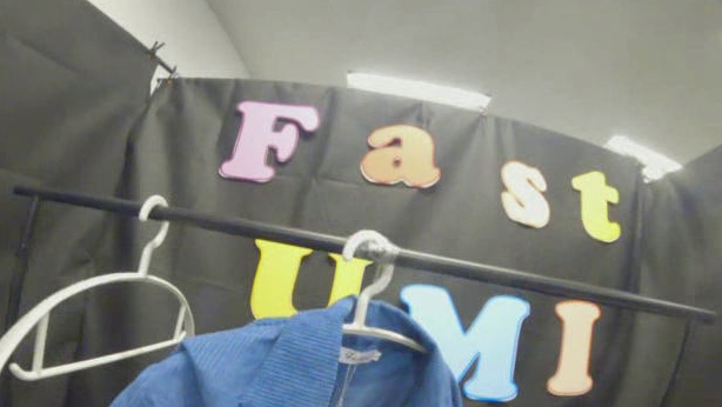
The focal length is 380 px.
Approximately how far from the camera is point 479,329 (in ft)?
3.164

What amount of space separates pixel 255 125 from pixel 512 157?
92.1 cm

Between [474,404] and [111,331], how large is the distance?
3.704ft

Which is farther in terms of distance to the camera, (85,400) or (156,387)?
(85,400)

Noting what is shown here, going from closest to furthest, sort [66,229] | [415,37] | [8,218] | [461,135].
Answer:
[8,218]
[66,229]
[461,135]
[415,37]

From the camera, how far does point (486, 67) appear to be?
2.659m

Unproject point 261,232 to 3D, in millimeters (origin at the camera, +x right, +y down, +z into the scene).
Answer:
(-102, 33, 377)

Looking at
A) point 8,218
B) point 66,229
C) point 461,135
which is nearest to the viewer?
point 8,218

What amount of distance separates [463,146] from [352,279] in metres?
0.665

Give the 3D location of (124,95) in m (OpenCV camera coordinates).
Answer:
(-0.851, -0.505, 1.168)

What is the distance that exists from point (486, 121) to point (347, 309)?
1.234 meters

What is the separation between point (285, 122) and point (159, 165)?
0.478 meters

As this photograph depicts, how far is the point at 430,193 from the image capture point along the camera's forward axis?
3.999 ft

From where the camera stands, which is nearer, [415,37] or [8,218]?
[8,218]

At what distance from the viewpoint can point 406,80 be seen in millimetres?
3076

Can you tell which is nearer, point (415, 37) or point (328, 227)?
point (328, 227)

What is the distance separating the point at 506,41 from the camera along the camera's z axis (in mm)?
2331

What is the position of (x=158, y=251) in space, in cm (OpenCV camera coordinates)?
(-63.6, 16.3, 105.1)

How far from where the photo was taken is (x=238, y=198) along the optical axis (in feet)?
3.802

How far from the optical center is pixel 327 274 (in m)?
1.084

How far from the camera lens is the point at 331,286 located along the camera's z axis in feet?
3.512

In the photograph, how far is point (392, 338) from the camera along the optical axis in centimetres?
37.2

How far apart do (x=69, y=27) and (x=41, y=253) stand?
900 mm
